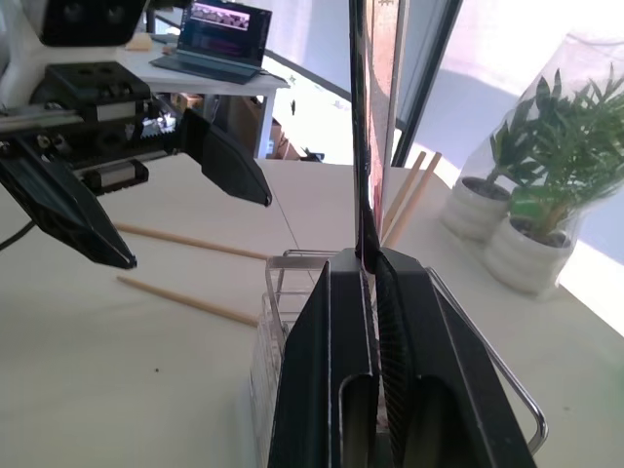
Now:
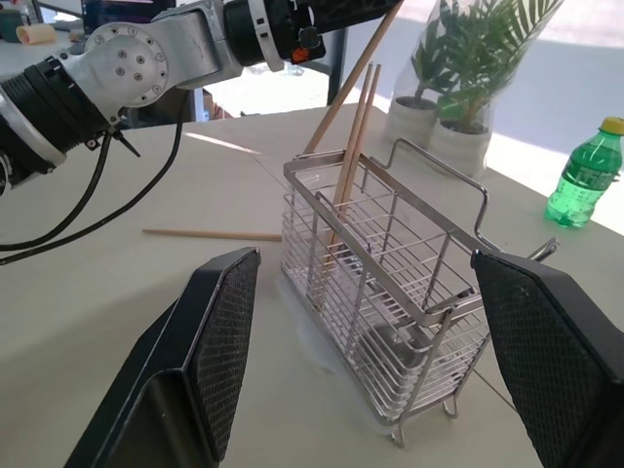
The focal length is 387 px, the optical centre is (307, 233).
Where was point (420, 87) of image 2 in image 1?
[495, 171]
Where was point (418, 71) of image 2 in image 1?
[496, 154]
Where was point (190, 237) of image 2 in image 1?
[167, 297]
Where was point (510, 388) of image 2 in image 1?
on the gripper
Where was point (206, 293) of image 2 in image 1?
on the gripper
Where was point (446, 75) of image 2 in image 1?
[528, 165]
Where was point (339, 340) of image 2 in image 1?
out of view
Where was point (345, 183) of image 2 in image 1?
hidden
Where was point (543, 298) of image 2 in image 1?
on the gripper
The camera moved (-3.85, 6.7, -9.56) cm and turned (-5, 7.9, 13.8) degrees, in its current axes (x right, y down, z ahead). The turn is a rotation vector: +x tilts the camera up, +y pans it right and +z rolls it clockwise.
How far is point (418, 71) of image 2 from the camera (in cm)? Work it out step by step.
Same point in image 1: (496, 154)
Lens distortion: small
Corrected for the turn = (496, 154) rotated by (5, -7.9, -13.8) degrees = (411, 88)
Disparity in y = 88 - 71 = 17 px
Pixels from centre = 88 - 233 = -145 px
Depth = (focal length · move down - pixels from centre · move ahead) / disparity = (387 · 6.7 - (-145) · (-9.56)) / 17 = (2592.9 - 1386.2) / 17 = 1206.7 / 17 = 71.0 cm
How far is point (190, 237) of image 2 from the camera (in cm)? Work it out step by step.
Same point in image 1: (167, 297)
Lens distortion: small
Corrected for the turn = (167, 297) rotated by (5, -7.9, -13.8) degrees = (123, 305)
Disparity in y = 305 - 237 = 68 px
Pixels from centre = 305 - 233 = 72 px
Depth = (focal length · move down - pixels from centre · move ahead) / disparity = (387 · 6.7 - 72 · (-9.56)) / 68 = (2592.9 - (-688.32)) / 68 = 3281.22 / 68 = 48.3 cm
